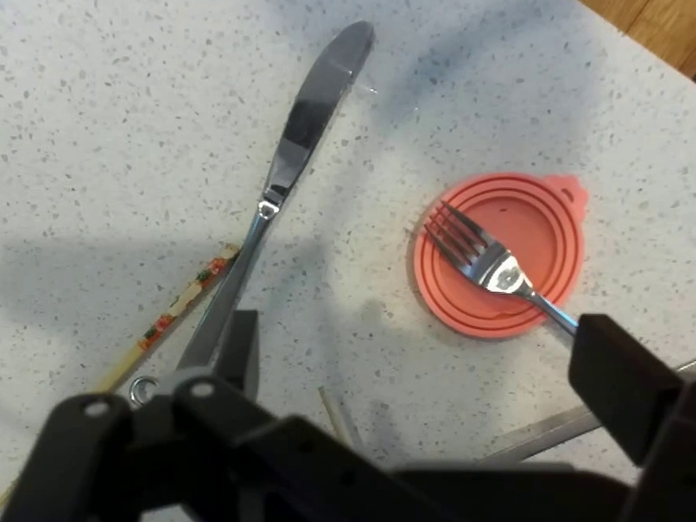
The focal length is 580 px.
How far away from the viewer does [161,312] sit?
322 millimetres

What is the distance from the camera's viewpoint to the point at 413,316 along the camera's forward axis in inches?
13.23

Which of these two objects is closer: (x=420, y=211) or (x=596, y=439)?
(x=420, y=211)

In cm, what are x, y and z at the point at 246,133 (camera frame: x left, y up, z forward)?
(5.3, 6.7, 30.3)

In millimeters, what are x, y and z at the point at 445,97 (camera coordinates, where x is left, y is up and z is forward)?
(-50, 84, 307)

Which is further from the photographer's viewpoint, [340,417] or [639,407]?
[340,417]

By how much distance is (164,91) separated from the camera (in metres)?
0.294

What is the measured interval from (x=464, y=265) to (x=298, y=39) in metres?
0.145

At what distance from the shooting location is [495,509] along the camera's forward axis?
0.088 metres

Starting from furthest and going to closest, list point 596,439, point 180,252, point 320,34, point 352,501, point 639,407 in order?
point 596,439 → point 180,252 → point 320,34 → point 639,407 → point 352,501

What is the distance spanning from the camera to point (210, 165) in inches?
12.00

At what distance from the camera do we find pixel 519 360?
13.72 inches

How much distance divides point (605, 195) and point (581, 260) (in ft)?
0.125

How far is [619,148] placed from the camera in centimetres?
32.2

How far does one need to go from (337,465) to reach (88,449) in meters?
0.041

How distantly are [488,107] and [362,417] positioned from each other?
0.621 ft

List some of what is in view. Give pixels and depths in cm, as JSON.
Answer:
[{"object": "long silver knife", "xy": [309, 122], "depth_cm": 30.0}]

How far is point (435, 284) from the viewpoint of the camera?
32.1cm
